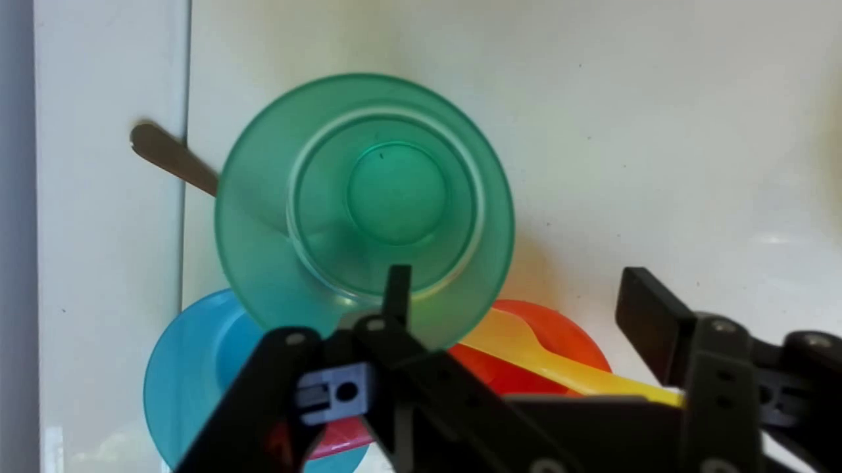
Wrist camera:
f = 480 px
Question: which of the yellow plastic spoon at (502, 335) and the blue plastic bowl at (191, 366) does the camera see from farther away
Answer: That's the blue plastic bowl.

